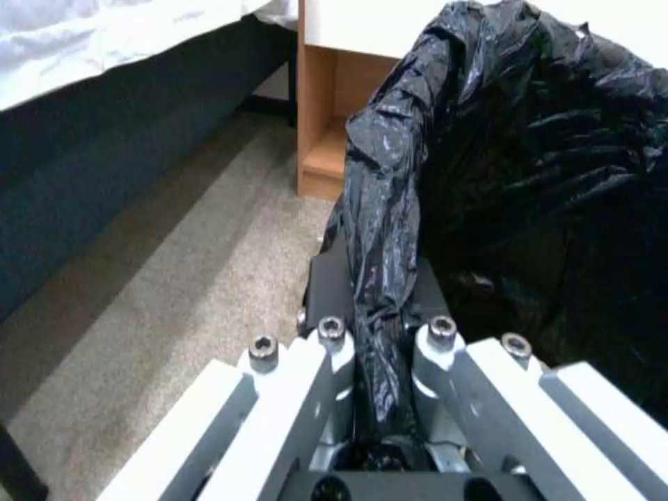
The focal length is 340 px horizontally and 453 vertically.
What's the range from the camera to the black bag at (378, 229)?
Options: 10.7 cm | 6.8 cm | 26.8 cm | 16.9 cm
10.7 cm
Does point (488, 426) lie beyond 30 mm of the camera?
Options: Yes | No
Yes
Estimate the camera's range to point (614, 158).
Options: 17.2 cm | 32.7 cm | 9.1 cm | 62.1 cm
17.2 cm
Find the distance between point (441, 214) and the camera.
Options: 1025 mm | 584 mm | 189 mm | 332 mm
189 mm
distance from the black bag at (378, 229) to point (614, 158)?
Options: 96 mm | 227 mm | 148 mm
148 mm
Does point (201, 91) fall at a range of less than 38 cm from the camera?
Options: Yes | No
No
